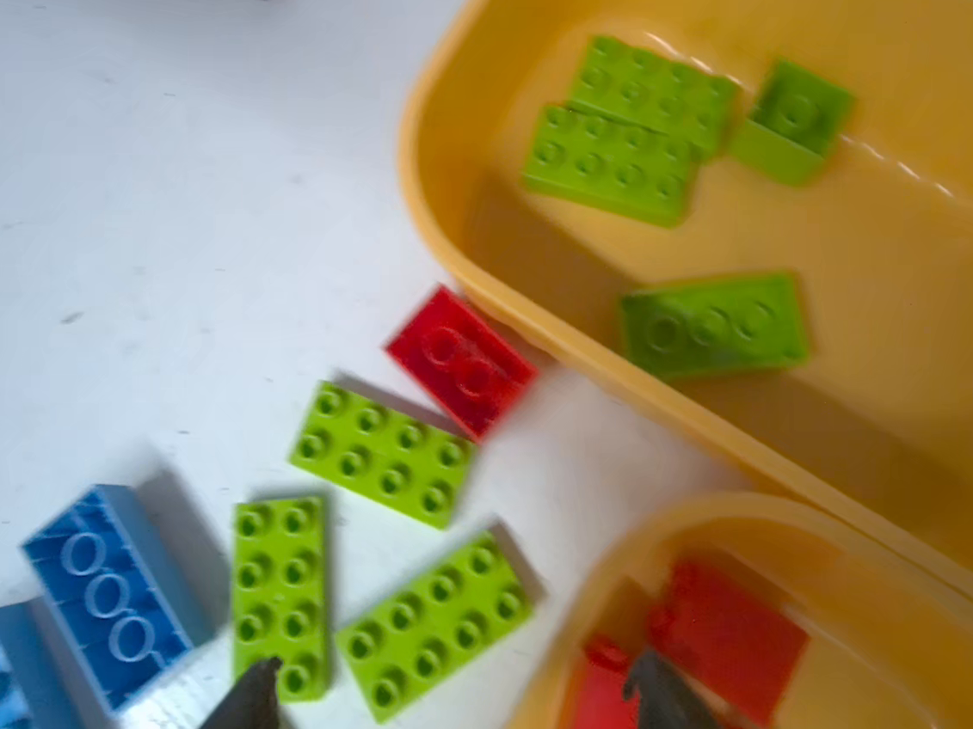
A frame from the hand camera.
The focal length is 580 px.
> If you traced a finger across the picture starting from its right side, would it hit the small red studded plastic brick located at 448,348 after the red lego located at 729,638?
yes
> If the small red studded plastic brick located at 448,348 were stacked directly on top of the red lego located at 729,638, which way would the small red studded plastic brick located at 448,348 have to shift sideways in the image: right or left?
right
